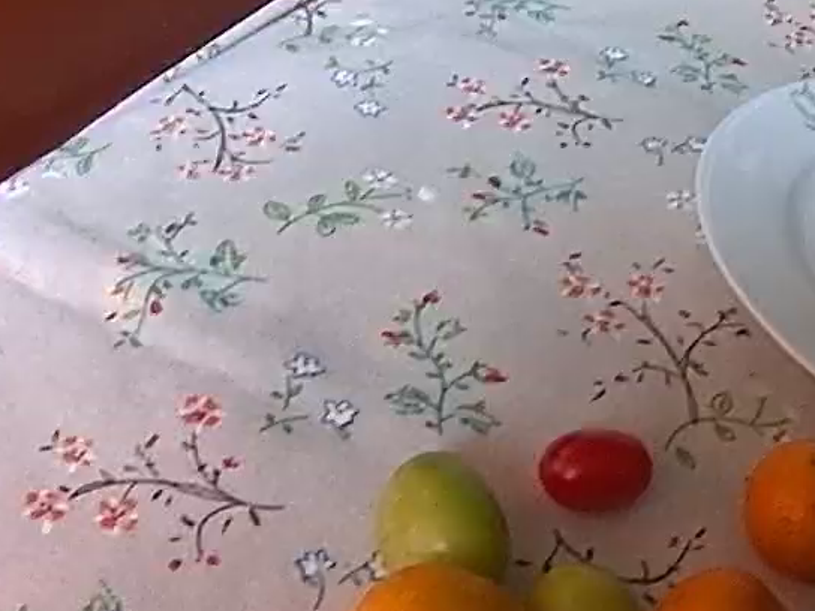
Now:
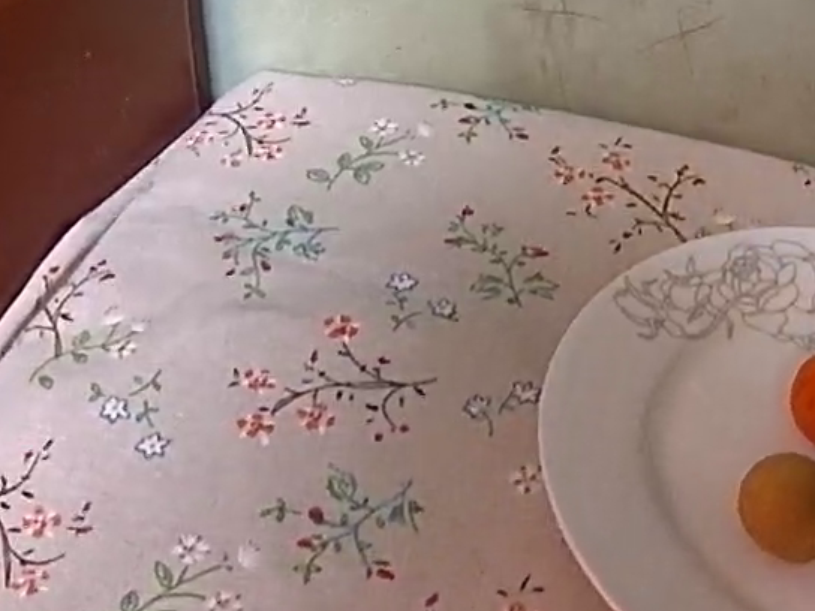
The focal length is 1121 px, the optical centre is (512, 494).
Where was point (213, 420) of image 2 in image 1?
[426, 103]
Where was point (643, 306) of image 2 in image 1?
out of view
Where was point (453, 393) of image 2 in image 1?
[635, 132]
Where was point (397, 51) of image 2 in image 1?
out of view
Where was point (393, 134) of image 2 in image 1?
out of view
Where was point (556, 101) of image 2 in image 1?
out of view
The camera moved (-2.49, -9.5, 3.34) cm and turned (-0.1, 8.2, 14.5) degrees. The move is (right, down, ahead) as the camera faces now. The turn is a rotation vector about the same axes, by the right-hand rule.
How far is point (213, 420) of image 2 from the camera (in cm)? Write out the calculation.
Same point in image 1: (426, 103)
Lens distortion: too large to triangulate
Depth ≈ 32.7 cm
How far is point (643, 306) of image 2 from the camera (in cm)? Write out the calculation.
Same point in image 1: out of view, so can't triangulate
Depth ≈ 34.8 cm
